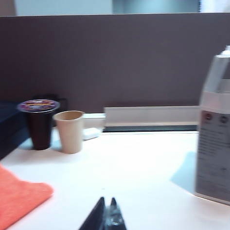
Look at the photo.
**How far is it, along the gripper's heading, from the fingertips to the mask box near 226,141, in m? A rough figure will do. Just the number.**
0.21

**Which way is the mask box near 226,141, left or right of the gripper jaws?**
right

